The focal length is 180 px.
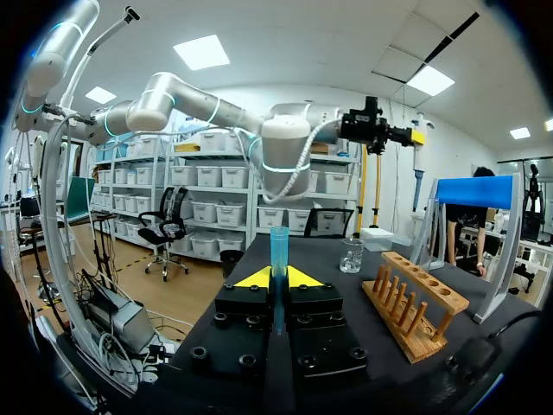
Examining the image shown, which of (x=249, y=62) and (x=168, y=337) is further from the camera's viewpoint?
(x=249, y=62)

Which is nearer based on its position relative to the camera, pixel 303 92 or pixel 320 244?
pixel 320 244

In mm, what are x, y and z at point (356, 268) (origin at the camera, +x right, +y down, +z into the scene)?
(201, 174, 430)

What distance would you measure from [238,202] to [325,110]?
203.3 centimetres

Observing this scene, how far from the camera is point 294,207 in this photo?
7.351 ft

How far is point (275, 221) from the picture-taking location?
1966 mm

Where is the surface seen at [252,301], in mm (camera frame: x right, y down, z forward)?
(-13, 46, 75)

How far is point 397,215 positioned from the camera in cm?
236.1

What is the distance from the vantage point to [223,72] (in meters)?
2.048

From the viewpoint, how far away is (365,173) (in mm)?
1756

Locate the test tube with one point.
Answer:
(280, 247)

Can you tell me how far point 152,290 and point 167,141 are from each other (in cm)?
198.6

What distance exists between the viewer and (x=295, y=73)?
2.082 meters

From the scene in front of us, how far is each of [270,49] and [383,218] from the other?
2.730 meters

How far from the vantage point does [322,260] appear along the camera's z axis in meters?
0.523

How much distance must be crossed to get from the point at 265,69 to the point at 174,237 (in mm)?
2382

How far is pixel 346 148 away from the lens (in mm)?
2341

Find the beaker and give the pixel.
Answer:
[352, 256]
